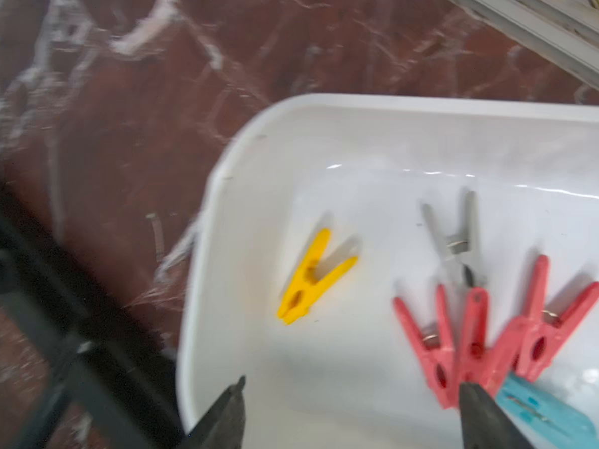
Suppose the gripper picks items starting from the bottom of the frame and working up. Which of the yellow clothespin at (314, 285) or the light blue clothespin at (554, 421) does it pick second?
the yellow clothespin

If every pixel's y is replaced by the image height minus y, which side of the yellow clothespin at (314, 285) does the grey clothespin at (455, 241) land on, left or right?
right

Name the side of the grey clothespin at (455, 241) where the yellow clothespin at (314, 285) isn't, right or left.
right

